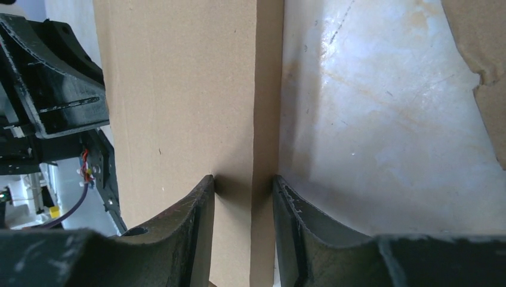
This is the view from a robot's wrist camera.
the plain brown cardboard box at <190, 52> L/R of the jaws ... Left
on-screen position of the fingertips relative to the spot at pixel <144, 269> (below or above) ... Above
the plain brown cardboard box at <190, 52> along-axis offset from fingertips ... 0.050 meters
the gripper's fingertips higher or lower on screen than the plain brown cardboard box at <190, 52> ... Lower
